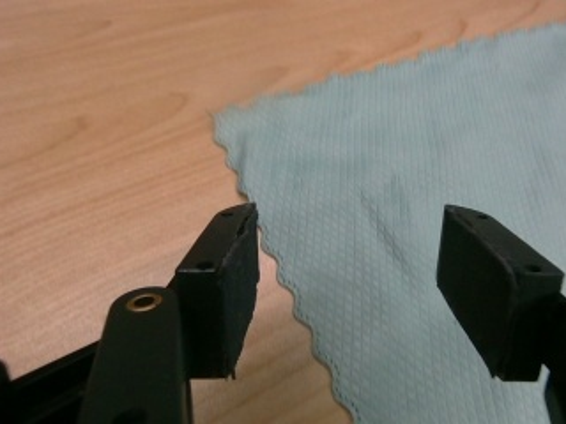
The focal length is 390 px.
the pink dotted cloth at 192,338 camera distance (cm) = Not visible
cloth (x, y) = 467,133
the spot at 75,329 depth value (cm) = 12
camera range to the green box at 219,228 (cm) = Not in this picture
the spot at 165,310 / the spot at 92,154 distance (cm) = 11
